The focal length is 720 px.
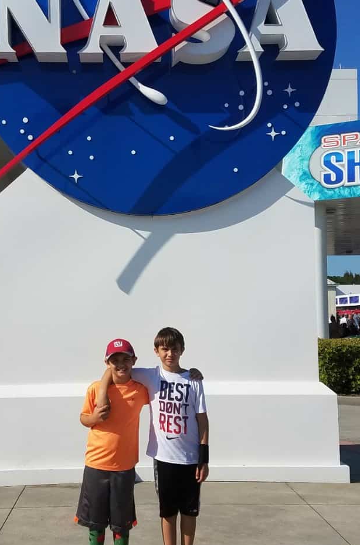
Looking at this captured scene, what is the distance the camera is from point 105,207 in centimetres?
744

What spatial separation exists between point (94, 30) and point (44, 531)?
4714mm

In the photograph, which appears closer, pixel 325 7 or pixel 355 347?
pixel 325 7

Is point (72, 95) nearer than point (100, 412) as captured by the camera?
No

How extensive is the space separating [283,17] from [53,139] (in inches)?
107

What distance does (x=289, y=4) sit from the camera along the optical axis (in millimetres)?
7344

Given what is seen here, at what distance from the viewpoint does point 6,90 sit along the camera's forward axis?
7.39 m

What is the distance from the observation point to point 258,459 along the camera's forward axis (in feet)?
24.2

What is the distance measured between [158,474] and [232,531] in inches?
58.4

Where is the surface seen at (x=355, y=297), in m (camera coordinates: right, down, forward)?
(12.62, 1.74, 52.37)

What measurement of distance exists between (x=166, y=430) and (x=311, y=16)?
5.03 metres

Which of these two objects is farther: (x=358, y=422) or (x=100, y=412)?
(x=358, y=422)

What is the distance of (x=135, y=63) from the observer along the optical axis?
7.13 m

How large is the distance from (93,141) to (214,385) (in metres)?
2.84

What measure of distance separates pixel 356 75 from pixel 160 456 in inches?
682

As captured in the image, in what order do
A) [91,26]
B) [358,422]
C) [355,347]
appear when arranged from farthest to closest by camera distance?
[355,347], [358,422], [91,26]

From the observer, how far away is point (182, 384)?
4.57 metres

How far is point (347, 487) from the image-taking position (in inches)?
283

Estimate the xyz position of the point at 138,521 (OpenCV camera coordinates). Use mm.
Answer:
(-348, 2040, 6020)

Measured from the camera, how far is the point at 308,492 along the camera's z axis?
274 inches

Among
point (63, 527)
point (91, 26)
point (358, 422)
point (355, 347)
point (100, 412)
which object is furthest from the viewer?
point (355, 347)

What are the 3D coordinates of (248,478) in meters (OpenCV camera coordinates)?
(0.68, 2.04, 7.28)

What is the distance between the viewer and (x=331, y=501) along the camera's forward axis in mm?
6674
